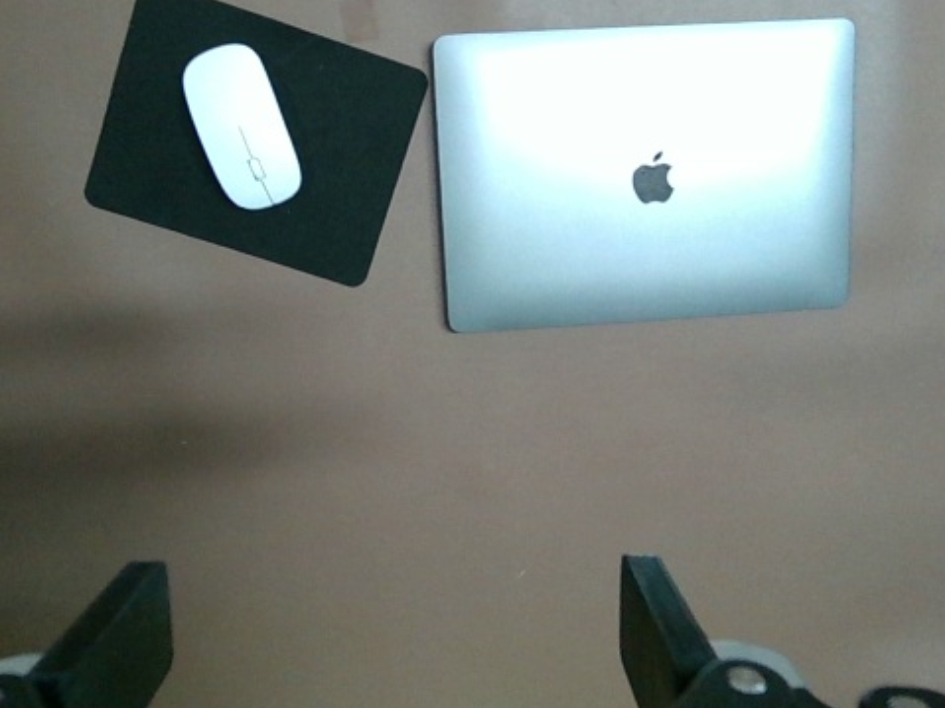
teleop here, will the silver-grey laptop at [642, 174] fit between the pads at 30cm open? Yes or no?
yes
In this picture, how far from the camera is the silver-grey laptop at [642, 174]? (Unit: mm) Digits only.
552
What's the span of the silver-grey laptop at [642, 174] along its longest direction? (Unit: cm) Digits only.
30.3
